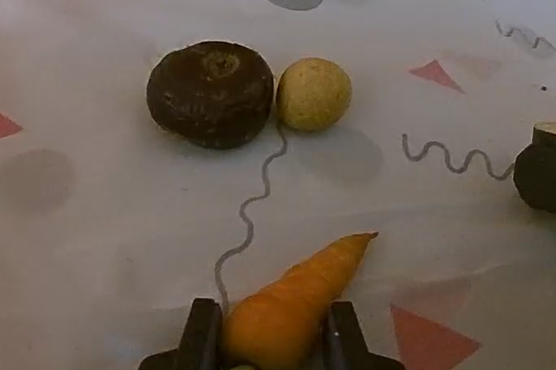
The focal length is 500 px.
Operator: Leaving out the nearer of the carrot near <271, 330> and the tan ball-shaped fruit near <315, 93> to the camera, is the tan ball-shaped fruit near <315, 93> the one left?
Robot: Yes
Operator: If you number the objects in this photo along a horizontal line so that the tan ball-shaped fruit near <315, 93> gets a smaller number than the dark round fruit near <212, 90>, do you start counting from the left or right?
Robot: Right
Operator: To shift the view from the dark round fruit near <212, 90> toward the tan ball-shaped fruit near <315, 93>, should the camera pan right or left?
Robot: Right
Operator: If they were exactly equal in size, which would fill more of the frame: the carrot or the tan ball-shaped fruit near <315, 93>?
Robot: The carrot
